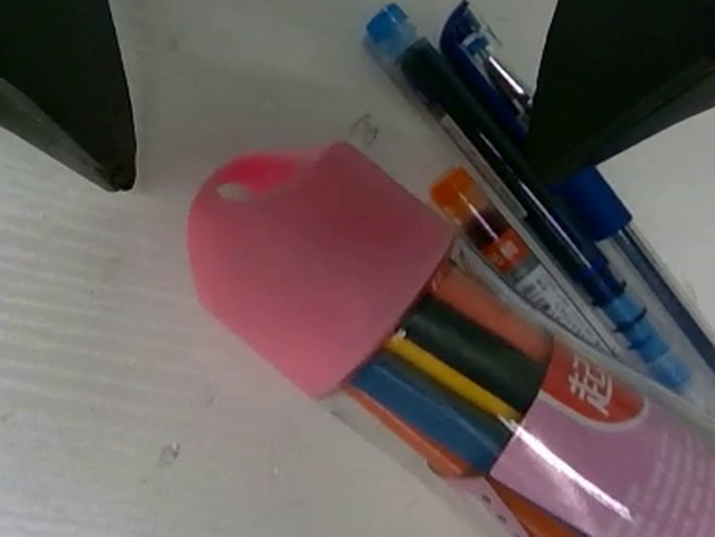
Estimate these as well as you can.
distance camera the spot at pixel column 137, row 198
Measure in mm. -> 155
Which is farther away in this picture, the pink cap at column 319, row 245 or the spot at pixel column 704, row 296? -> spot at pixel column 704, row 296
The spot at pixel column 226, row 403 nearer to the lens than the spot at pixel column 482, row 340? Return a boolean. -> false
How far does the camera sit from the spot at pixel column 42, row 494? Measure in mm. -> 140
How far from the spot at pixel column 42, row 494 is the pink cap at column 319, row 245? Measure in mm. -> 74
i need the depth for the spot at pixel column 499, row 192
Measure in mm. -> 175
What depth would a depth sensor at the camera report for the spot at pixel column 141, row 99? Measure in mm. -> 158
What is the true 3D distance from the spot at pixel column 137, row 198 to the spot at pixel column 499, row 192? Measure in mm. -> 81
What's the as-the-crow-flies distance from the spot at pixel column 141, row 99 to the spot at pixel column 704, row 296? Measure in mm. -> 142
